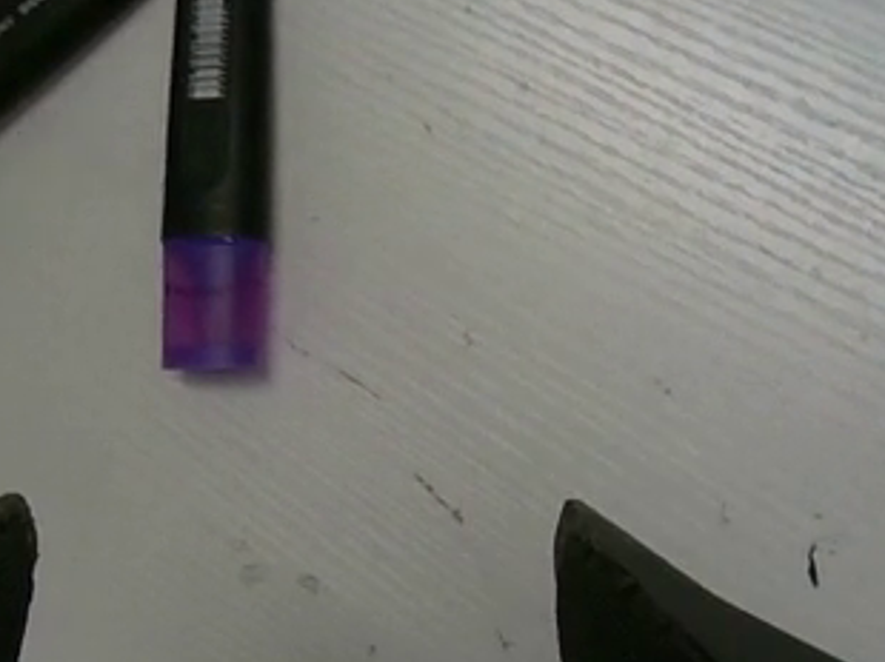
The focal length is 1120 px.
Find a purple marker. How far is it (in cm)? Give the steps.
Location: (218, 141)
Endpoints: (167, 160), (270, 161)
Apparent size = sqrt((270 - 167)^2 + (161 - 160)^2) = 103 px
Real size: about 2.5 cm
Depth = focal length * real size / apparent size = 1120 * 2.5 / 103 = 27.2 cm
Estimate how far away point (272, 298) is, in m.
0.28
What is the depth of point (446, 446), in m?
0.27
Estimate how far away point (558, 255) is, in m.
0.26
